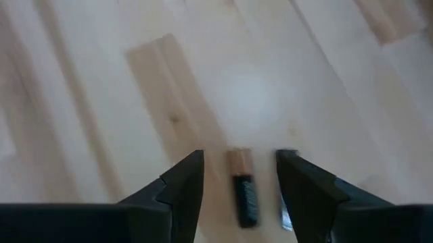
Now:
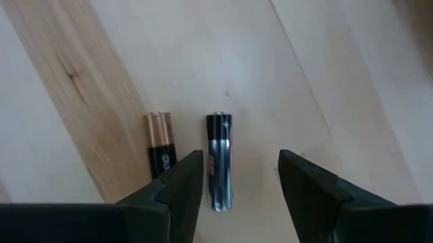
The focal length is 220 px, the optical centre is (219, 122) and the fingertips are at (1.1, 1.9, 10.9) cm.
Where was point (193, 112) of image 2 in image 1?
[266, 147]
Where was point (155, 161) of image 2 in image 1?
[238, 186]
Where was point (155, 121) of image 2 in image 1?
[236, 154]
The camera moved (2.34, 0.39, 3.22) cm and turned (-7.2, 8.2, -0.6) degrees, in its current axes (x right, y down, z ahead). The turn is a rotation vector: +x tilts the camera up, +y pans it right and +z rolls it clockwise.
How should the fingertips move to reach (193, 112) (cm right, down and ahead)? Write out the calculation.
In image 1: (266, 147)
Lens distortion: small
With the camera's turn undone = (266, 147) rotated by (7.2, -8.2, 0.6) degrees = (233, 119)
Disparity in x = 233 - 193 = 40 px
Pixels from centre = 233 - 219 = 14 px
Depth = (focal length · move right - pixels from centre · move ahead) / disparity = (220 · 2.34 - 14 · 3.22) / 40 = (514.8 - 45.08) / 40 = 469.72 / 40 = 11.7 cm
Right of the camera = (x - centre x) · depth / focal length = (193 - 219) · 11.7 / 220 = -1.4 cm
Down from the camera = (y - centre y) · depth / focal length = (112 - 122) · 11.7 / 220 = -0.5 cm
Offset = (right, down, depth) - fingertips = (-1.4, -0.5, 11.7) - (1.1, 1.9, 10.9) = (-2.5, -2.4, 0.8) cm
If I closed now, would that point be between the fingertips? no
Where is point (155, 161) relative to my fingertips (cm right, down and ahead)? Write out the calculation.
In image 1: (238, 186)
Lens distortion: small
With the camera's turn undone = (238, 186) rotated by (7.2, -8.2, 0.6) degrees = (206, 157)
Disparity in x = 206 - 155 = 51 px
Pixels from centre = 206 - 219 = -13 px
Depth = (focal length · move right - pixels from centre · move ahead) / disparity = (220 · 2.34 - (-13) · 3.22) / 51 = (514.8 - (-41.86)) / 51 = 556.66 / 51 = 10.9 cm
Right of the camera = (x - centre x) · depth / focal length = (155 - 219) · 10.9 / 220 = -3.2 cm
Down from the camera = (y - centre y) · depth / focal length = (161 - 122) · 10.9 / 220 = 1.9 cm
Offset = (right, down, depth) - fingertips = (-3.2, 1.9, 10.9) - (1.1, 1.9, 10.9) = (-4.3, 0.0, 0.0) cm
If I closed now, would that point be between the fingertips? maybe
